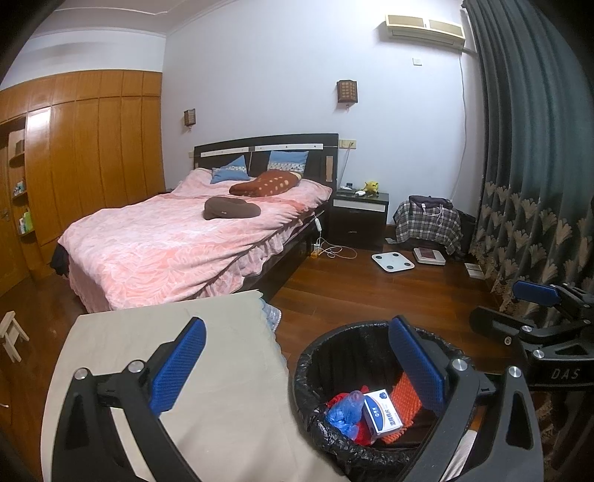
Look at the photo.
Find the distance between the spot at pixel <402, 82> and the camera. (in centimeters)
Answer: The depth is 155.0 cm.
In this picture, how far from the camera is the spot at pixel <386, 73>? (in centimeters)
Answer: The depth is 156.4 cm.
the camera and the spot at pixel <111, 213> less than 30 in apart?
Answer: No.
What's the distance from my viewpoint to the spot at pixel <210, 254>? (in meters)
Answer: Roughly 0.883 m.
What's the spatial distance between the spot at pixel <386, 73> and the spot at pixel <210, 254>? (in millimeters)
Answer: ~2231 mm
